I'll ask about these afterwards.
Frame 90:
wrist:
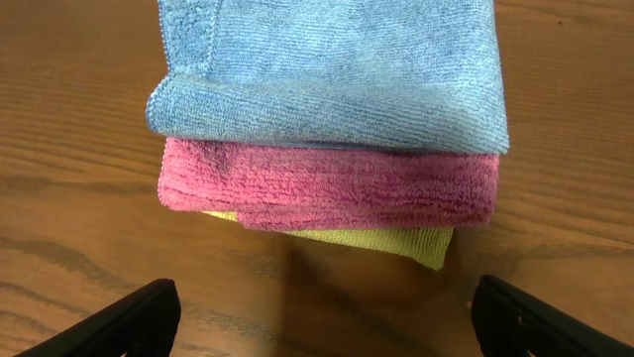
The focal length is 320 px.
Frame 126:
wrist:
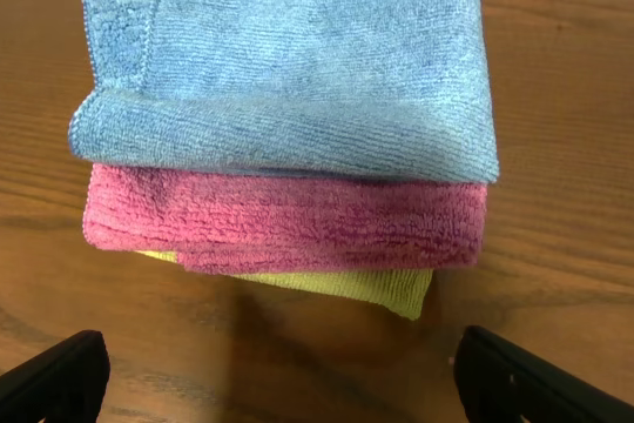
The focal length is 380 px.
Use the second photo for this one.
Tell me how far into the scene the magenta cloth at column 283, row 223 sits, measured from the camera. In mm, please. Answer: The magenta cloth at column 283, row 223 sits about 143 mm away.
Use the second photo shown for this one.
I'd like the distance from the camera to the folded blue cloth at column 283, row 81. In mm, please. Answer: Depth: 145 mm.
